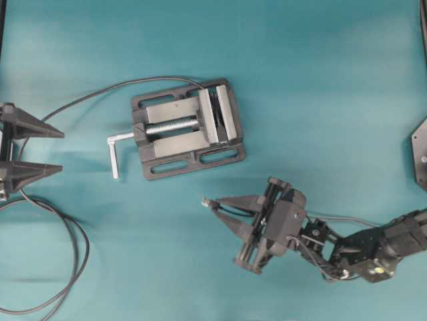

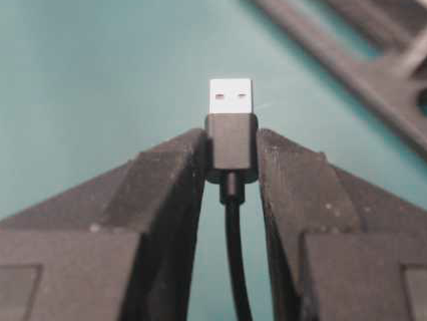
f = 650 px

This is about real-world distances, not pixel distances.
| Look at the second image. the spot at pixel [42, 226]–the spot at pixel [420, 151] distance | 19.3 cm |
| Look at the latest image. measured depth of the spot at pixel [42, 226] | 8.9 cm |
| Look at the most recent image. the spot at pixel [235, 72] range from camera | 29.2 cm |
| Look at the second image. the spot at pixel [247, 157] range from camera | 16.4 cm |
